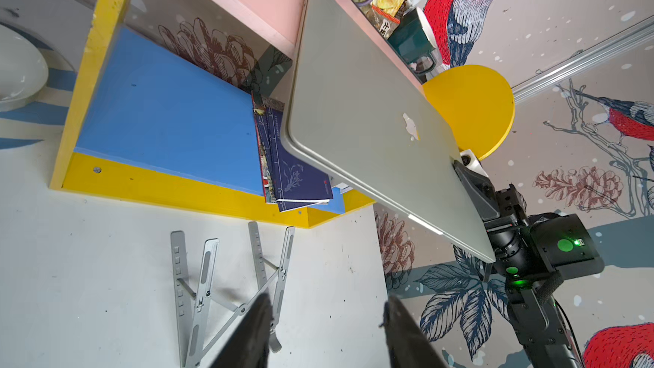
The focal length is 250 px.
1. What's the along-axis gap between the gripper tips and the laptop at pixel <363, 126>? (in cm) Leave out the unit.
11.8
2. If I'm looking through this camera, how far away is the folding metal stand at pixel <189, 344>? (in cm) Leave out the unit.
38.2
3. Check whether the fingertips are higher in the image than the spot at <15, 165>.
no
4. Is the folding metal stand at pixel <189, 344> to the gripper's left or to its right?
left
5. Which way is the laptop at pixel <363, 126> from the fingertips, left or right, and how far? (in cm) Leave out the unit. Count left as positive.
-2.5
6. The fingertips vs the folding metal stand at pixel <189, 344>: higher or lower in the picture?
higher
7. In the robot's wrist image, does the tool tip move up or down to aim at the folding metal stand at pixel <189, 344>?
down
